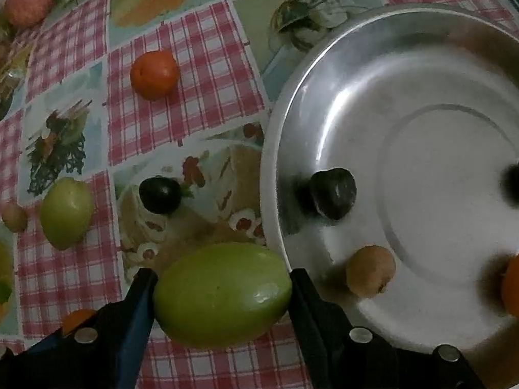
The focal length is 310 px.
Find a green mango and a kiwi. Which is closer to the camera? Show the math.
Green mango: pixel (221, 294), depth ≈ 9.6 cm
Kiwi: pixel (370, 270), depth ≈ 13.1 cm
Depths: 9.6 < 13.1
Closer to the camera: green mango
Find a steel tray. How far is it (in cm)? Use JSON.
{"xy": [450, 49], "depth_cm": 14.9}
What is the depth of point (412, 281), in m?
0.141
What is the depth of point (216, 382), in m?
0.161
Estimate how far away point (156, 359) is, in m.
0.177
